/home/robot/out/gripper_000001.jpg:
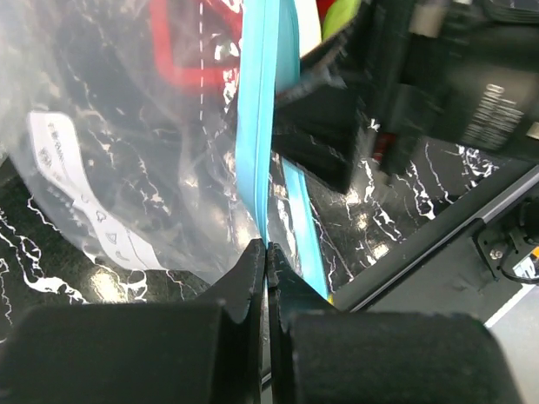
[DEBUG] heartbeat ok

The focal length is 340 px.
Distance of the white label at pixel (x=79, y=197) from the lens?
32.8 cm.
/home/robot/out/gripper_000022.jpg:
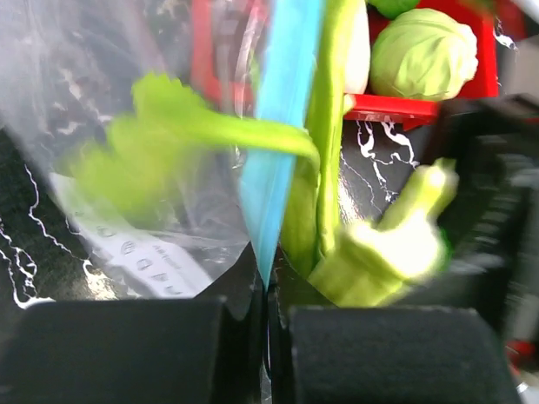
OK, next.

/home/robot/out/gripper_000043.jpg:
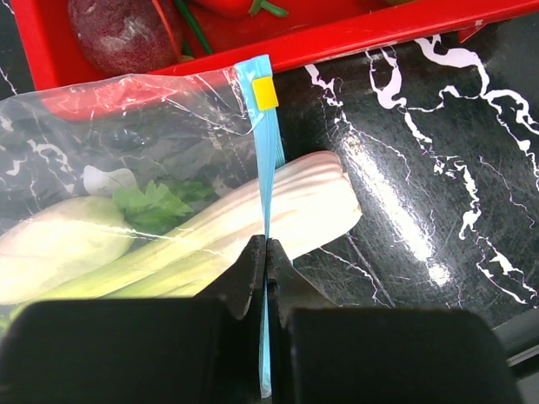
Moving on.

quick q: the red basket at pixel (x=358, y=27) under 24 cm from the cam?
Yes.
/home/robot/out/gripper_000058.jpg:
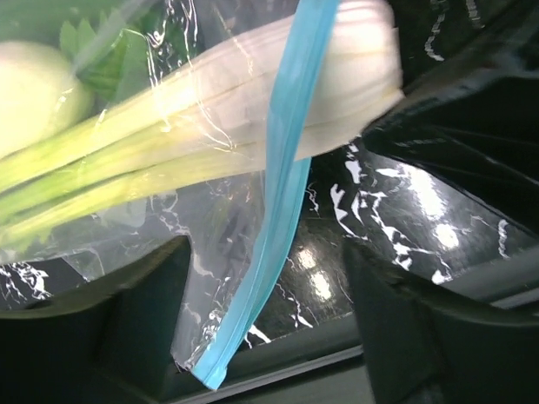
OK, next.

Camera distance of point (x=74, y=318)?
6.9 cm.
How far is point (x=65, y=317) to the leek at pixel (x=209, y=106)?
10.6 cm.
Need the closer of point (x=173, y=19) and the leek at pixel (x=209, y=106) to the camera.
The leek at pixel (x=209, y=106).
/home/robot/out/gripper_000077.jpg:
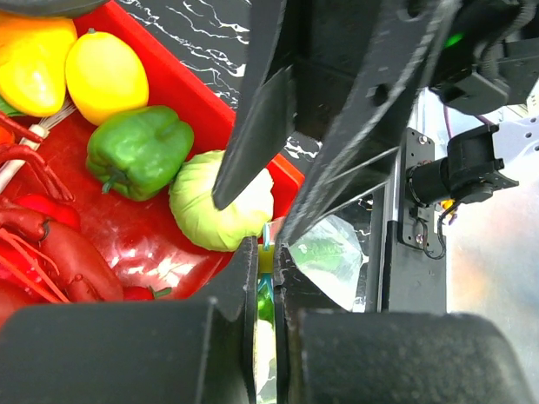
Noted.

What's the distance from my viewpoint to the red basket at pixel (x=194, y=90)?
31.6 cm.
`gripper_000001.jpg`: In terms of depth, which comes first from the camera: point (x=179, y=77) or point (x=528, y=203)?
Point (x=179, y=77).
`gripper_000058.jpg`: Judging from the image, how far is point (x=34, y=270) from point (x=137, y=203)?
11.8 cm.
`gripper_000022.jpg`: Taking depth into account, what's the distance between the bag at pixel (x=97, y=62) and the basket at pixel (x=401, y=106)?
27.2 cm.
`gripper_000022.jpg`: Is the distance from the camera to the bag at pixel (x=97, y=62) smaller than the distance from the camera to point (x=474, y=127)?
No.
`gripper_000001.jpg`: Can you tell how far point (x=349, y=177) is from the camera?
17.5 cm.
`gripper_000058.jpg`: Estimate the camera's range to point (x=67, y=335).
6.7 cm.
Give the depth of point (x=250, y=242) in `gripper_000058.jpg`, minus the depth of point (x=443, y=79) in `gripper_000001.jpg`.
9.1 cm.
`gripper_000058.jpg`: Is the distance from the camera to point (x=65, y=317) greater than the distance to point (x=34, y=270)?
No.
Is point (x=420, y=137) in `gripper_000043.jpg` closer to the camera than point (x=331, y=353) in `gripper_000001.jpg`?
No.
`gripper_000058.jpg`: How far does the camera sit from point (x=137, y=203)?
23.1 cm.
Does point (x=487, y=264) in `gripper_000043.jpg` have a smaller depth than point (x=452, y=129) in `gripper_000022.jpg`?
No.
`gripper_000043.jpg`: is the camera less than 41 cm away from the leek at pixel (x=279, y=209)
Yes.
